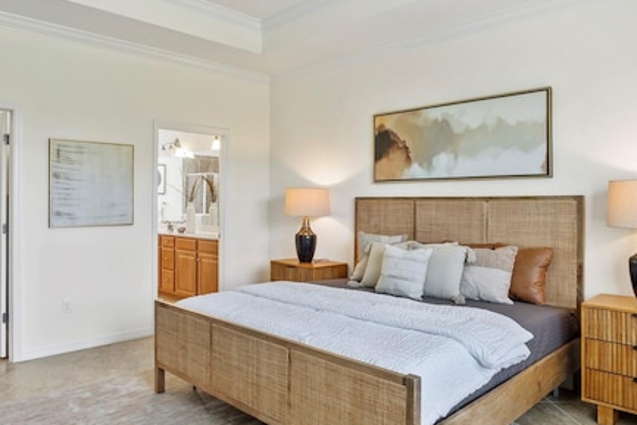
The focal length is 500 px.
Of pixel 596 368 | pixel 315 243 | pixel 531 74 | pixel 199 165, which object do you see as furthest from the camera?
pixel 199 165

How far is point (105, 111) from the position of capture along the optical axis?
168 inches

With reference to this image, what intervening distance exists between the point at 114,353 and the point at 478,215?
3.16 meters

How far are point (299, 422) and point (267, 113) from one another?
3928 mm

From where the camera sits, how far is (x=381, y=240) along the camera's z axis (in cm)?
422

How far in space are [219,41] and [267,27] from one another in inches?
19.7

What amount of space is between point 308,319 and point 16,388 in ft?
7.07

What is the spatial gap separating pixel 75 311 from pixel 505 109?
12.6 ft

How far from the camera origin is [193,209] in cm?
673

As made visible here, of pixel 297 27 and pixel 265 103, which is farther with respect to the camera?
pixel 265 103

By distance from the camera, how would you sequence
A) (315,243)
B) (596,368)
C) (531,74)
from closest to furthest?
(596,368)
(531,74)
(315,243)

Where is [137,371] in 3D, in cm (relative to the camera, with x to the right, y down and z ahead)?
(-136, 119, 370)

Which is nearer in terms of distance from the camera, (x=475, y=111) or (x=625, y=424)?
(x=625, y=424)

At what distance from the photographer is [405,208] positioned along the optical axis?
14.3 ft

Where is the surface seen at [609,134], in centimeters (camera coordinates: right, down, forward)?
(189, -51, 339)

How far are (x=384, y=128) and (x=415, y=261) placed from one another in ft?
5.07

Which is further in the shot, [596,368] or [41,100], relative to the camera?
[41,100]

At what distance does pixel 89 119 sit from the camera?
417 cm

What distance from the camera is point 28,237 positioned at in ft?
12.7

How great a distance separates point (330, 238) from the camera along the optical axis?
505 cm

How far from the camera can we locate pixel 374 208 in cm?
461

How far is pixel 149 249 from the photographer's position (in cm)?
465

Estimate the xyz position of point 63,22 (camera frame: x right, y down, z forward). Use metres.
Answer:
(-2.02, -1.50, 3.78)
